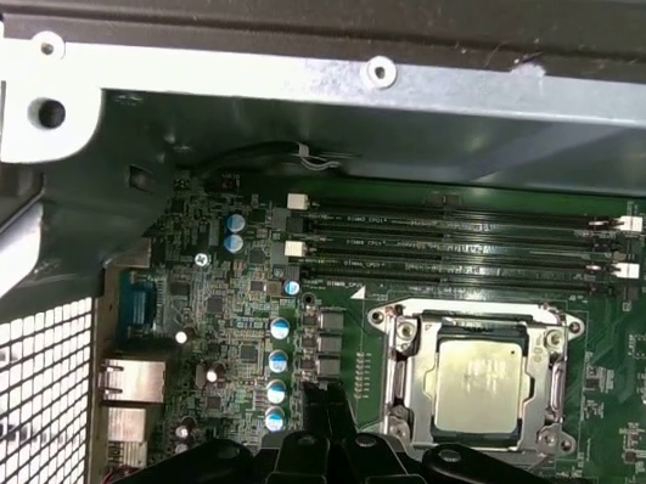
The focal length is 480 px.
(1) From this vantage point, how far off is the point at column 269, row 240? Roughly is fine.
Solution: 9 in from the camera.
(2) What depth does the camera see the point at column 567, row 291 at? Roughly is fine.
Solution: Roughly 9 in.
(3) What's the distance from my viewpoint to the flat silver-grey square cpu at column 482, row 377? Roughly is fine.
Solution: The depth is 9 in.
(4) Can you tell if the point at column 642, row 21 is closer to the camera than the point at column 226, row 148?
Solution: Yes.
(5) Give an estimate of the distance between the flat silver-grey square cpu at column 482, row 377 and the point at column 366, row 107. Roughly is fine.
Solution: I get 7 in.
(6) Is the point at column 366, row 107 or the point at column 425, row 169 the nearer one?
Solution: The point at column 366, row 107 is the nearer one.
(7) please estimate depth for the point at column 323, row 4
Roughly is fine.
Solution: Its depth is about 3 in.
